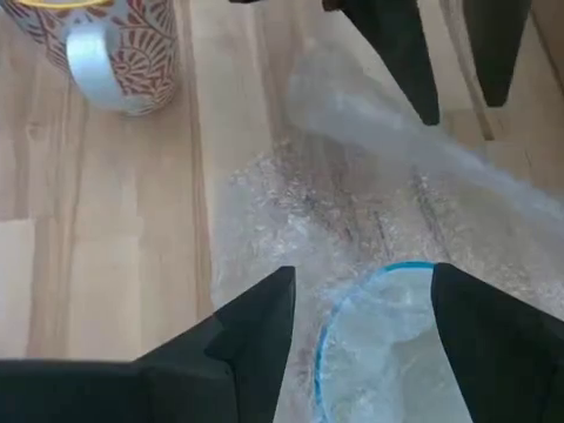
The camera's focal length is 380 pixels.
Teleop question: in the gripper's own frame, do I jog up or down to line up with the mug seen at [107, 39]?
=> Go up.
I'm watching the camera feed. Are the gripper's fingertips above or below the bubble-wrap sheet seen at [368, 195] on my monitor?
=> The gripper's fingertips appear below the bubble-wrap sheet seen at [368, 195] in the photo.
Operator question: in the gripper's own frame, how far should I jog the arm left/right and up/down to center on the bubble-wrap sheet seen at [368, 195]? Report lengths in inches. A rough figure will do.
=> Right 1 inch / down 1 inch.
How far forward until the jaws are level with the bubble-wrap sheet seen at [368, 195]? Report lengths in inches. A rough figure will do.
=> 6 inches.
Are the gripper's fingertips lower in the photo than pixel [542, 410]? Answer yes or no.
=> No.
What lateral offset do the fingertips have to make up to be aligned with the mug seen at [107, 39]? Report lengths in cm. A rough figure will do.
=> Left 12 centimetres.
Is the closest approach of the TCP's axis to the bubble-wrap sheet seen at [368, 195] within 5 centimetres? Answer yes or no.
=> Yes.
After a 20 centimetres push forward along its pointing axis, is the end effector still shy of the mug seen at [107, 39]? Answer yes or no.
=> No.
